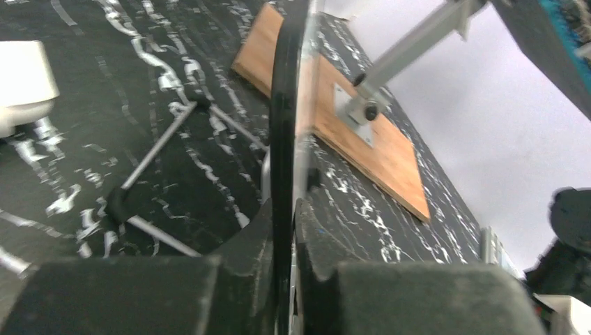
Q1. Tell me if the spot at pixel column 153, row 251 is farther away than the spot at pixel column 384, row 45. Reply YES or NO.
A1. NO.

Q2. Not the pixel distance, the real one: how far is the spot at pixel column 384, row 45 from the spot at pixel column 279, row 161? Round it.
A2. Approximately 95 centimetres.

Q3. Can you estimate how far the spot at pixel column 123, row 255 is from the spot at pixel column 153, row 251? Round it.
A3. Approximately 2 centimetres.

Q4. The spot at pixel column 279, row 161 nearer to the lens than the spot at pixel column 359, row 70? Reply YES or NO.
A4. YES.

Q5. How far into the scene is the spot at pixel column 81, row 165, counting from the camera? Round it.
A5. Approximately 20 centimetres.

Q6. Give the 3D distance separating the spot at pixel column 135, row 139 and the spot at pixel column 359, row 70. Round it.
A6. Approximately 63 centimetres.

